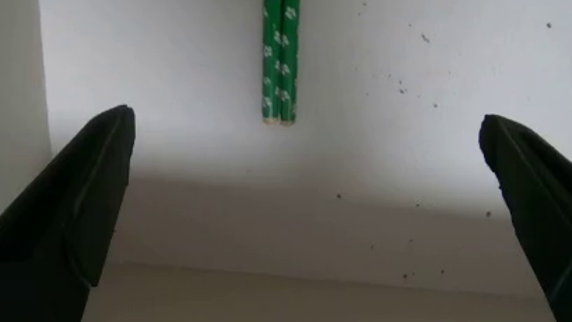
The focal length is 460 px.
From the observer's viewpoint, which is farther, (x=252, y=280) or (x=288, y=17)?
(x=252, y=280)

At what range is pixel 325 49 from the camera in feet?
0.624

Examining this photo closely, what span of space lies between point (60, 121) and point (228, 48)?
0.085 m

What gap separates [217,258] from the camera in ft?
0.817

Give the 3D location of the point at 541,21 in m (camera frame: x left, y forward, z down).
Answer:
(-0.104, 0.185, -0.057)

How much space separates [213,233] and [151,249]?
35 millimetres

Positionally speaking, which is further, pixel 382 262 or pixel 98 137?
pixel 382 262

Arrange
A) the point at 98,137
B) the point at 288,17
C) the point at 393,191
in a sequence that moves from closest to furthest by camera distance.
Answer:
the point at 98,137 → the point at 288,17 → the point at 393,191

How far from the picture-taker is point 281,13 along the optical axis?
6.99 inches

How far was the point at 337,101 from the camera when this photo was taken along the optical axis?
0.203 meters

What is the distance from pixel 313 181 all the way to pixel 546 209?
0.136m

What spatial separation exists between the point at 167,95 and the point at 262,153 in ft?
0.168

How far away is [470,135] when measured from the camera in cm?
21.3

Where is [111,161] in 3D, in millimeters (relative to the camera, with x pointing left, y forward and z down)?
(40, 104, 0)

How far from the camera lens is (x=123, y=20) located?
0.182 m

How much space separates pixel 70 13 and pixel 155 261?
133mm

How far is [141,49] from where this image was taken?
0.189 metres

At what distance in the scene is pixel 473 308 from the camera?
26.4 centimetres

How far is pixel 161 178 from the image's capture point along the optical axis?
223 mm

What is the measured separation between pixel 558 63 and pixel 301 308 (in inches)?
6.64

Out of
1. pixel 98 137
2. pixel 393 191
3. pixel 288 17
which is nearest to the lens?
pixel 98 137

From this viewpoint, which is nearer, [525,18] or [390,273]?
[525,18]

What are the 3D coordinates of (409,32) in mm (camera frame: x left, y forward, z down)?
(-51, 187, -53)
